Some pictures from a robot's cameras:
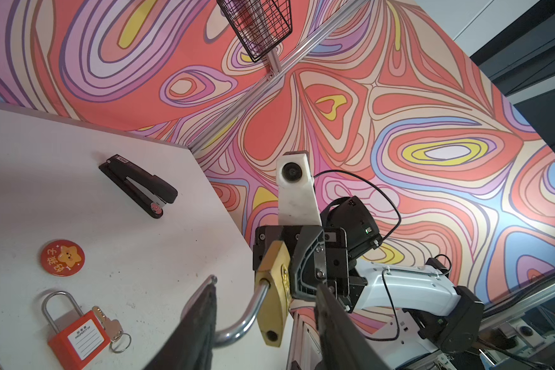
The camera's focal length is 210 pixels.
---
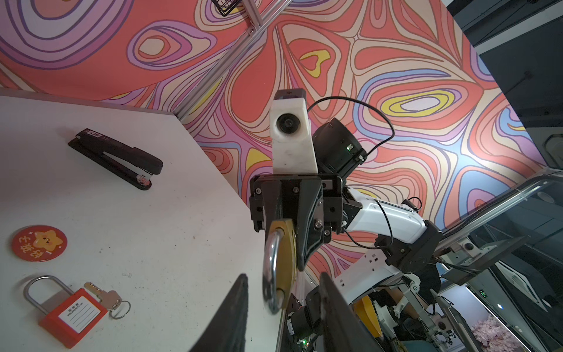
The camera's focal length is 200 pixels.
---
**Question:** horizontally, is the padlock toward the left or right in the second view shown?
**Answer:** Left.

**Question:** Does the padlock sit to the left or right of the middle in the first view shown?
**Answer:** Left.

